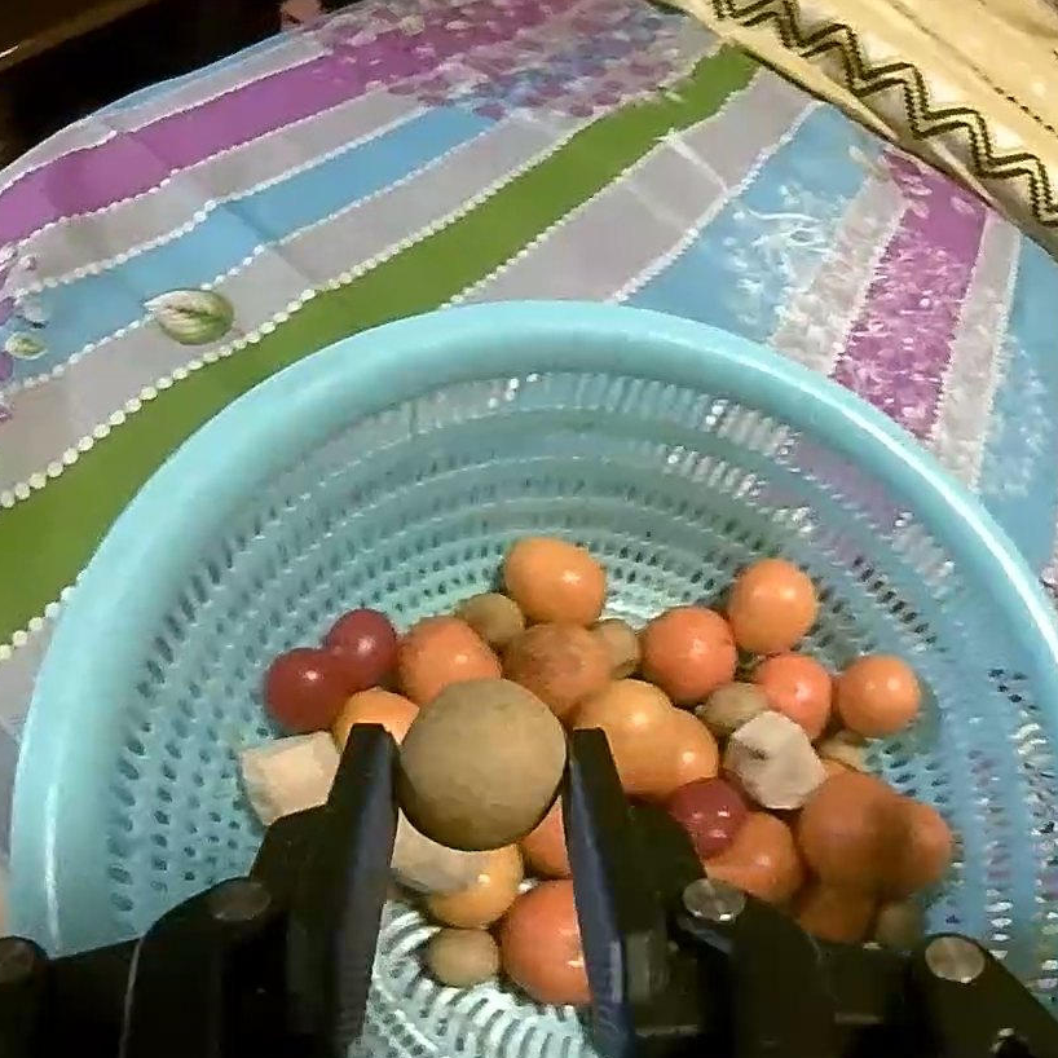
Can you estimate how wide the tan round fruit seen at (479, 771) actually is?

2.3 cm

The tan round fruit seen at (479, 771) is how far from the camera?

10.4 cm

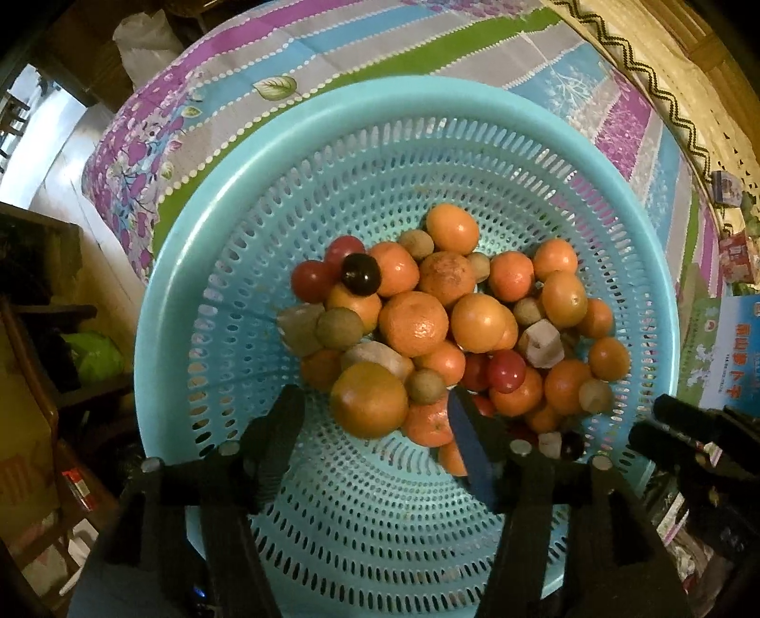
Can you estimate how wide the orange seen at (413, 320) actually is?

4.1 cm

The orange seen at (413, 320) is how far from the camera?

17.3 cm

